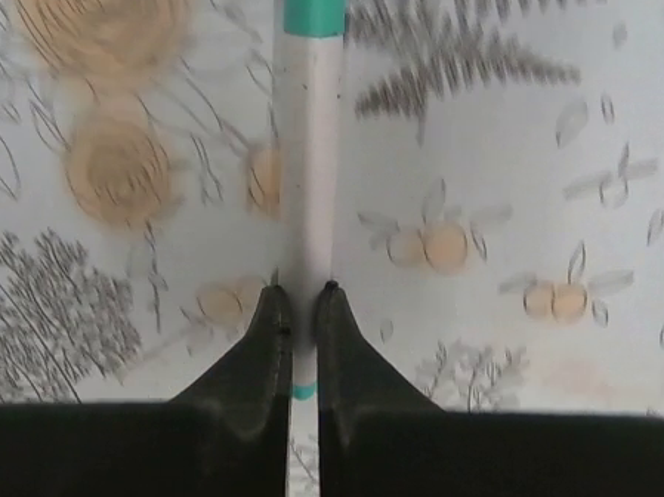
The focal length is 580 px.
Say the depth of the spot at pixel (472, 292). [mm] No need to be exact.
152 millimetres

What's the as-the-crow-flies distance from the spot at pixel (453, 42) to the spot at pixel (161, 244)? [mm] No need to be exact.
85 millimetres

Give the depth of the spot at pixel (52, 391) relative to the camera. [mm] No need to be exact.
170 millimetres

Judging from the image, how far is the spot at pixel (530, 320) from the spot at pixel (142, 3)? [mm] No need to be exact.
122 millimetres

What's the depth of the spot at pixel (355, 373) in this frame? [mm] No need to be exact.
91 millimetres

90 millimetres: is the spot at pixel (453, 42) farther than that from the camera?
Yes

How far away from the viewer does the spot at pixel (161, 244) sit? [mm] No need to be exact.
148 millimetres

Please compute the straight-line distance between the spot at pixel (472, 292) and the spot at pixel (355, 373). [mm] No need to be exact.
70 millimetres

